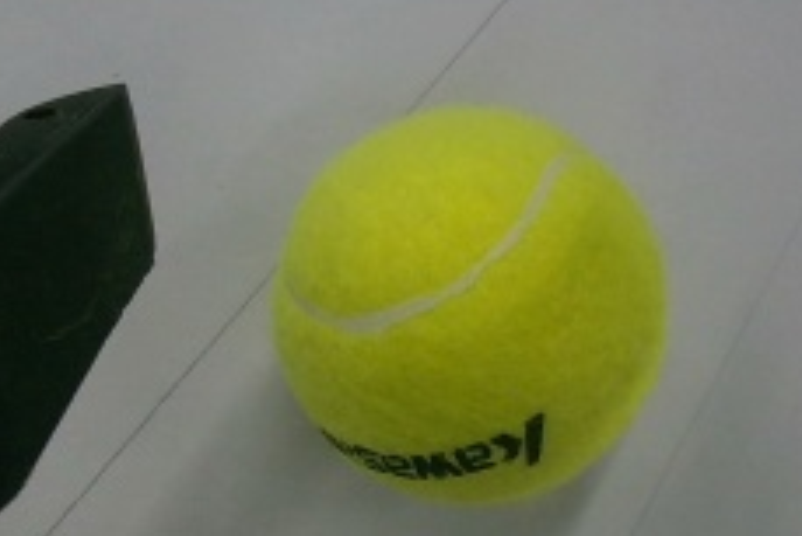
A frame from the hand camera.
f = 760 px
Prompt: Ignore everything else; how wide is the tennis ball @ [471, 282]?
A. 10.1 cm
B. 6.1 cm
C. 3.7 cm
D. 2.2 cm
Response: B

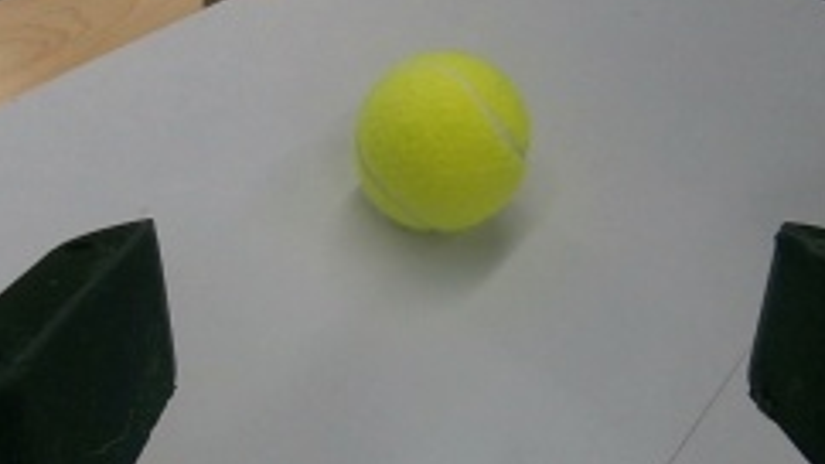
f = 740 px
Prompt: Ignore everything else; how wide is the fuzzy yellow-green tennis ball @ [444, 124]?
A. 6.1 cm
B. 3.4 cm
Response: A

